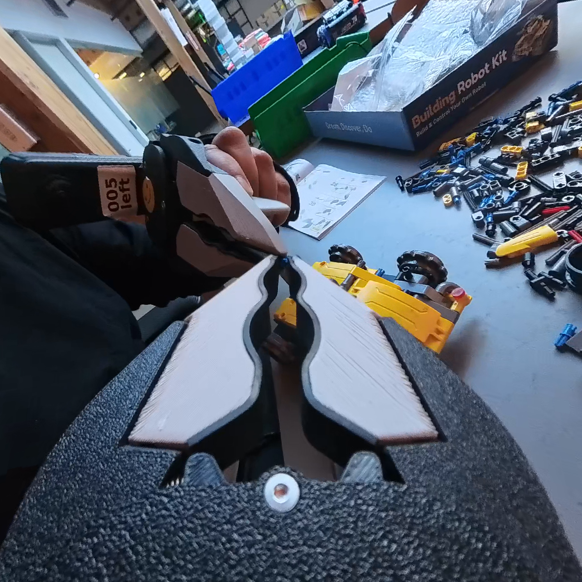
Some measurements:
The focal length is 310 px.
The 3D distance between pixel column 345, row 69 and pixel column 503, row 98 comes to 27.3 cm.
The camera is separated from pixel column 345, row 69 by 55.5 cm.
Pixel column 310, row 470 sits 21.5 cm from the camera.
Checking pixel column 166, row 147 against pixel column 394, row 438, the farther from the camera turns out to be pixel column 166, row 147.
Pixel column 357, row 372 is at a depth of 7.9 cm.
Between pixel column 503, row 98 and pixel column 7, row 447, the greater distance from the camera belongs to pixel column 503, row 98.
